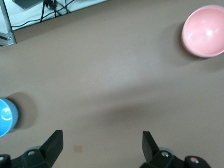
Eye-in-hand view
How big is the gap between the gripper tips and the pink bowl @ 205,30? It measures 43.2 centimeters.
